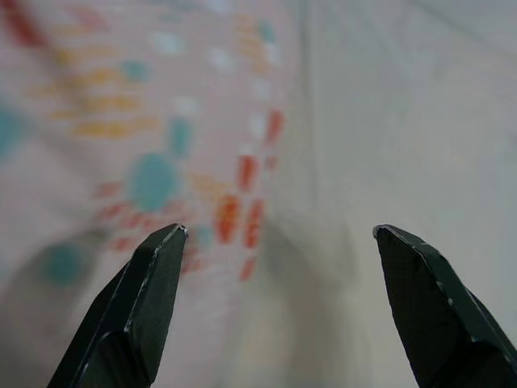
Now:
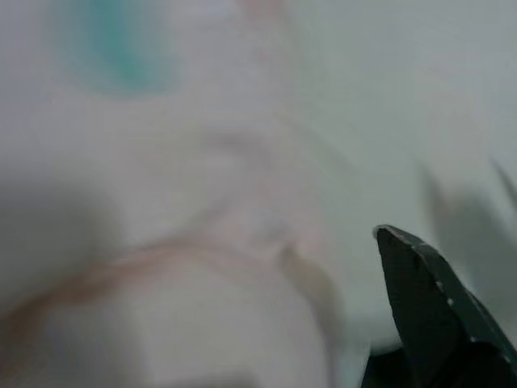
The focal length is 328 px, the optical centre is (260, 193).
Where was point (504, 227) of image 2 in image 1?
hidden
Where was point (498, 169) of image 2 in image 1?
hidden
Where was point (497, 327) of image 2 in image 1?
on the gripper
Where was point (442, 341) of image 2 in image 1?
on the gripper
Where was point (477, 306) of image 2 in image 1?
on the gripper
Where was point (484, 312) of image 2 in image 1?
on the gripper
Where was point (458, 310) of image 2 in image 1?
on the gripper
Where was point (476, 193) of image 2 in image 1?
hidden
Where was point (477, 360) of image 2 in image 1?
on the gripper
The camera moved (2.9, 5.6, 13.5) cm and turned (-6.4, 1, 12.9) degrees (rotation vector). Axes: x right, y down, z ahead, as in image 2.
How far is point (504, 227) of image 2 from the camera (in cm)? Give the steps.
In image 1: hidden, so can't triangulate
Depth ≈ 31.5 cm
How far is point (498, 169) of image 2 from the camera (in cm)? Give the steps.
In image 1: hidden, so can't triangulate
Depth ≈ 34.4 cm
